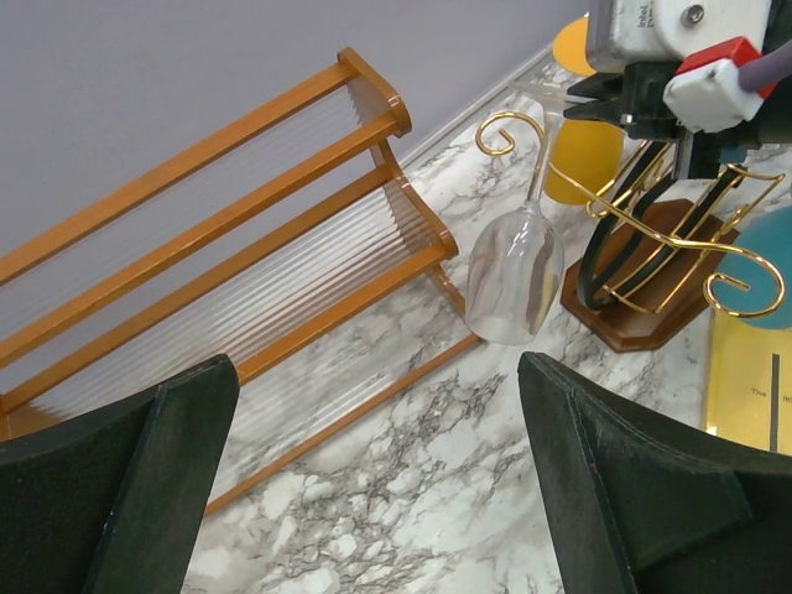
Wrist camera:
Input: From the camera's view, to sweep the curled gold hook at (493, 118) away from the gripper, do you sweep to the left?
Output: no
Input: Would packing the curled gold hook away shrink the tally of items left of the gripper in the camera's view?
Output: no
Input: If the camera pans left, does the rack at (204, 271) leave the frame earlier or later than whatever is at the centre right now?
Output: later
